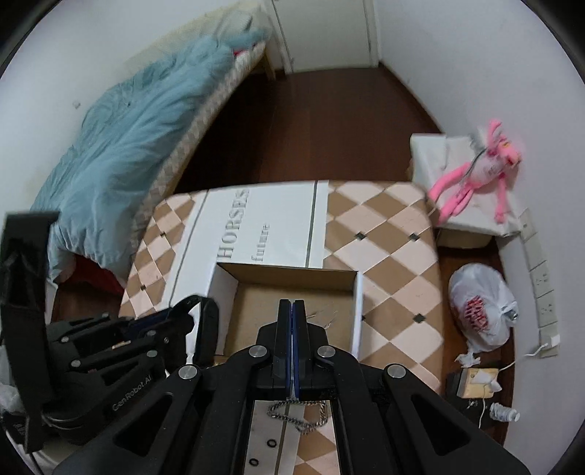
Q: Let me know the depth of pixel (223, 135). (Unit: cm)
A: Roughly 135.5cm.
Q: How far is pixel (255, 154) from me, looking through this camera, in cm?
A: Roughly 117.4cm.
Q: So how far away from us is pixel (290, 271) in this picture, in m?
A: Roughly 0.265m.
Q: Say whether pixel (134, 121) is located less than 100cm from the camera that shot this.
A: Yes.
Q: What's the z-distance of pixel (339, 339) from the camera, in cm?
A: Roughly 26.0cm.
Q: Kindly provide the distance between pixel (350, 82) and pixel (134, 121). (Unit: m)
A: Roughly 1.636m.
